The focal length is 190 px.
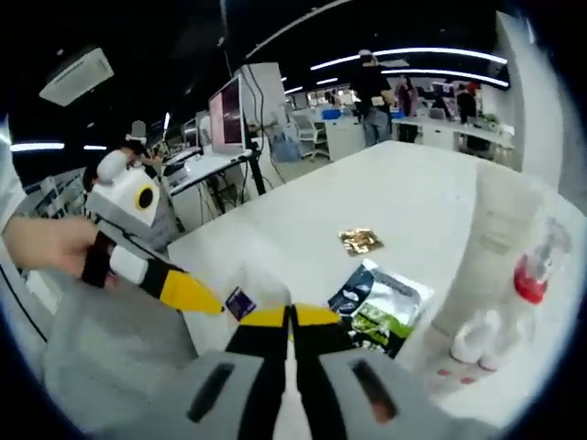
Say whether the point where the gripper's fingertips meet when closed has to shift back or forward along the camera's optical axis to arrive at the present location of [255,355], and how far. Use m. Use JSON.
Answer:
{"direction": "back", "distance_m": 0.071}

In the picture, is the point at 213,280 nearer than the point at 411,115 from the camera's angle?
Yes

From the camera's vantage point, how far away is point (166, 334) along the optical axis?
193 millimetres

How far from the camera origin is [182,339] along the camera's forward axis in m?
0.202

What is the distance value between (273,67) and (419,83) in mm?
3710

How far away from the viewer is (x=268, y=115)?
13.091ft

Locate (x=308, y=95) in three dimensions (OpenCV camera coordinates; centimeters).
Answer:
(45.0, -328.3, 436.2)

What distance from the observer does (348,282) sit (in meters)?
0.244

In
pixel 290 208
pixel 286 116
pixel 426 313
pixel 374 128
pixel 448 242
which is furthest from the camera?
pixel 286 116

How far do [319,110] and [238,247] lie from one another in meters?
3.185

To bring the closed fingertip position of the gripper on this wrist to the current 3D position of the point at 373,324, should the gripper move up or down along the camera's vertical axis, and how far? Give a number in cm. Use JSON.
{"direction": "down", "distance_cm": 6.5}

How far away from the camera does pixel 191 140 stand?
1.284 metres

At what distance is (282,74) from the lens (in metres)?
4.055

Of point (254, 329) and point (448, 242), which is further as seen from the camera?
point (448, 242)

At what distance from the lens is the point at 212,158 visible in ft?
2.072

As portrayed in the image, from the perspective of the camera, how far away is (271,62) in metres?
3.574

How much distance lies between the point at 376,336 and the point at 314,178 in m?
0.521

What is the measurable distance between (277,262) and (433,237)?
0.923 feet

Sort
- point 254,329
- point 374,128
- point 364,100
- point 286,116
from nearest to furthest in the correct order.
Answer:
point 254,329
point 364,100
point 374,128
point 286,116

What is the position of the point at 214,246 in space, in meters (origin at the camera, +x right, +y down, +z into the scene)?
(-0.169, 0.059, 0.393)

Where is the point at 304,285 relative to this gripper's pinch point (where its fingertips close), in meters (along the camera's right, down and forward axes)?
(0.008, 0.040, 0.135)

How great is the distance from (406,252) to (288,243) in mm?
211

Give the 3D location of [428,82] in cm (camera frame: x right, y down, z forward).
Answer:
(334.4, -334.6, 286.0)

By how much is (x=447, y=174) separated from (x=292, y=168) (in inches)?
112.28

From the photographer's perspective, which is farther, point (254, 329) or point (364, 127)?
point (364, 127)

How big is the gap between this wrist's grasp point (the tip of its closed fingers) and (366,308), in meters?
0.122

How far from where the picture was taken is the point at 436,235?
276mm
